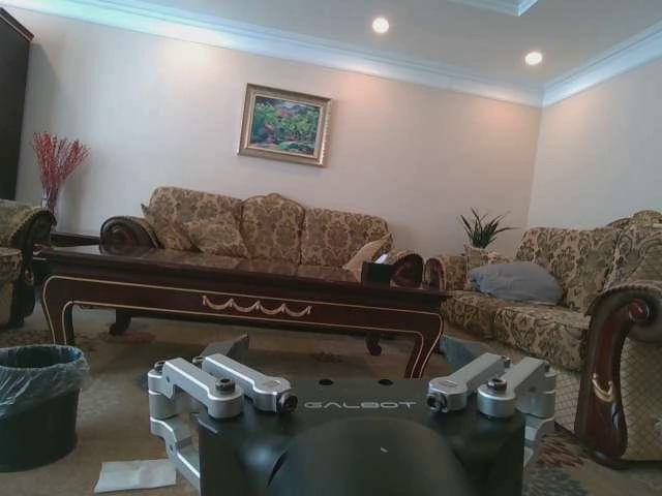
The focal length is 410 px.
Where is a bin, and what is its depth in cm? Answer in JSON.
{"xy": [37, 403], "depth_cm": 103.1}
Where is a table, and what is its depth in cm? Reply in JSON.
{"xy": [239, 296], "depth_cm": 171.9}
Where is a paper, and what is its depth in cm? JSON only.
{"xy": [133, 474], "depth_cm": 106.8}
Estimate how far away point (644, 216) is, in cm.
226.6
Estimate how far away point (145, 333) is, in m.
2.41
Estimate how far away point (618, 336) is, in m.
1.43
